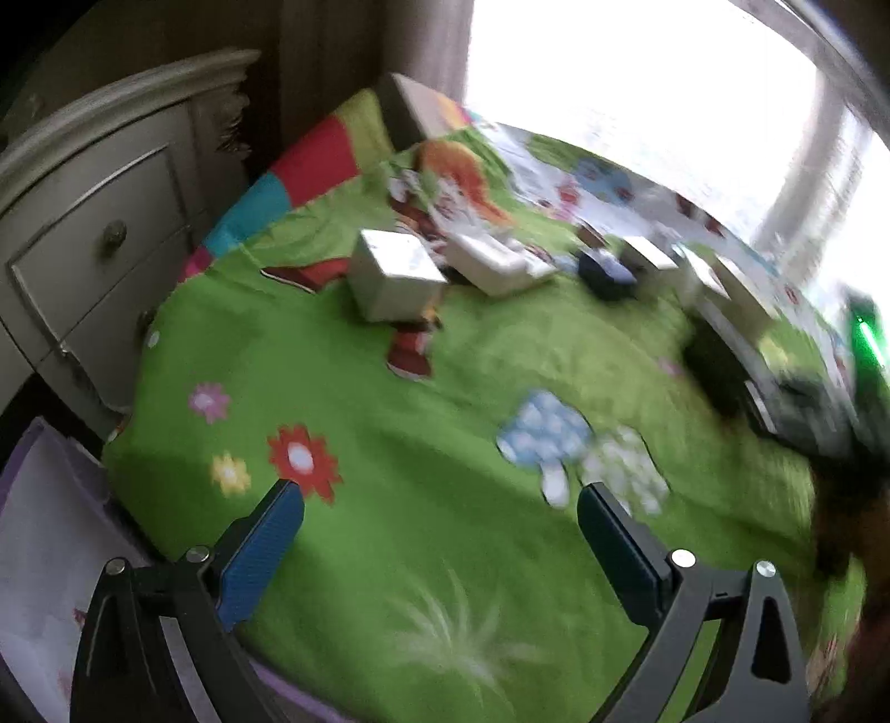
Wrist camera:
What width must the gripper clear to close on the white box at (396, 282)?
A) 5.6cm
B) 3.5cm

A

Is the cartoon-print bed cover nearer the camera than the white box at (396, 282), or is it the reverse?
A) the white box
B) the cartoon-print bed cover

B

